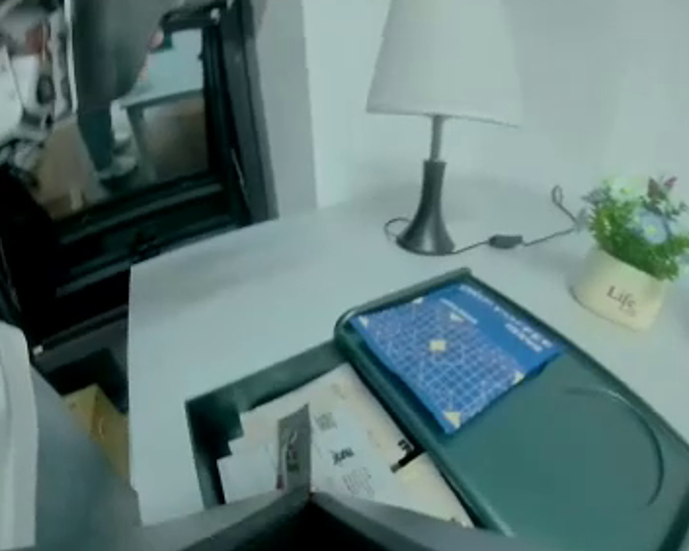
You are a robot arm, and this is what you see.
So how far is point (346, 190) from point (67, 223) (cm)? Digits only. 141.1
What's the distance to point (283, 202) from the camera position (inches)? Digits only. 34.4
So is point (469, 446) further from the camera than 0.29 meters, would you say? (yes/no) no
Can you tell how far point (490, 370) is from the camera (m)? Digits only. 0.160
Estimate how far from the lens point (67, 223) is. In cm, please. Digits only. 111.2
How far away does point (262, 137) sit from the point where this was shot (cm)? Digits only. 81.8
